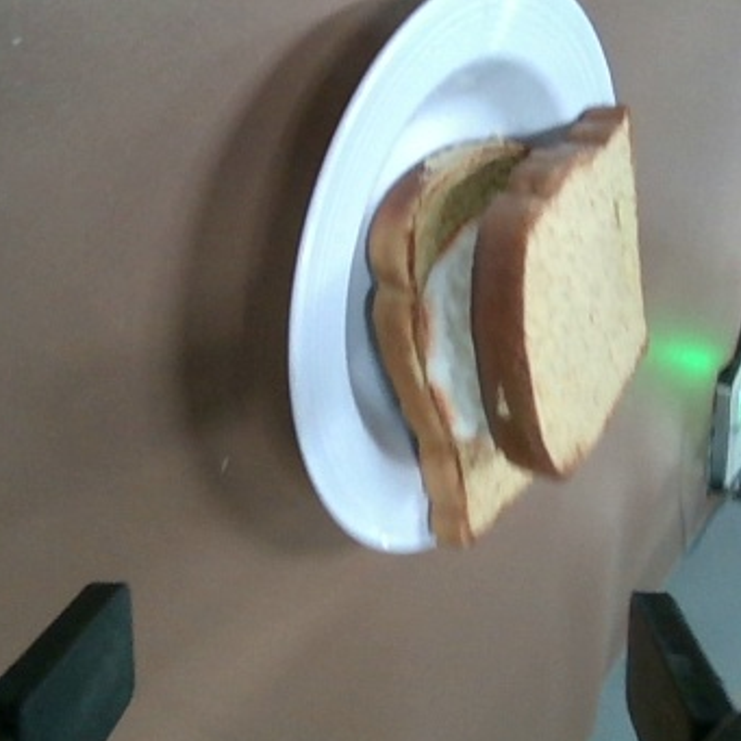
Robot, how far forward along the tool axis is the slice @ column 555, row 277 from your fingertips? 124 millimeters
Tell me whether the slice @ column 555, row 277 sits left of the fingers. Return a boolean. false
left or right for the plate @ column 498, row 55 right
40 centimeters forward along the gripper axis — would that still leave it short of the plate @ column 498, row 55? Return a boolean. false
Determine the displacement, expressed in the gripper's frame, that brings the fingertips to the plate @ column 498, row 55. right 33 millimeters, up 144 millimeters, forward 149 millimeters
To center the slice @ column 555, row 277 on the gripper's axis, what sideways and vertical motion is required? right 50 millimeters, up 66 millimeters
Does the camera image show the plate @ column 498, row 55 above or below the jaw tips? above
